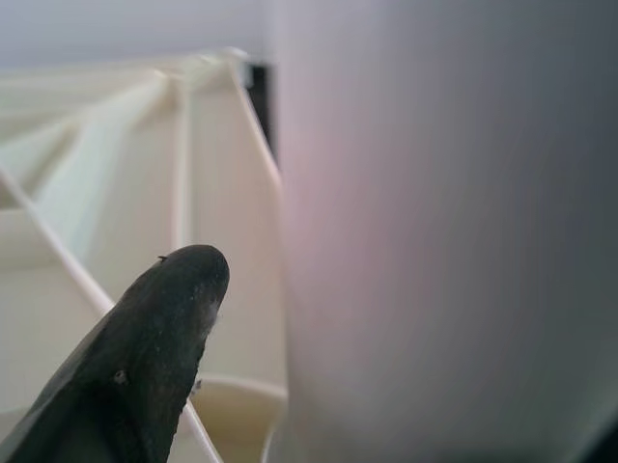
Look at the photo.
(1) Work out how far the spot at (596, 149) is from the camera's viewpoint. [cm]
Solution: It's roughly 11.1 centimetres from the lens.
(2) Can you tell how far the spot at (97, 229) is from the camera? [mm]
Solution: 166 millimetres from the camera.
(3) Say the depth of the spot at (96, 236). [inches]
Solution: Its depth is about 6.3 inches.
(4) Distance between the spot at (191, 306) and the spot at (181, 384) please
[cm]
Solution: Around 1.4 centimetres.
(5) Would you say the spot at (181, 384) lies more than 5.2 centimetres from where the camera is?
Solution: yes
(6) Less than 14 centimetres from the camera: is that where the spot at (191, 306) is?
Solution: yes
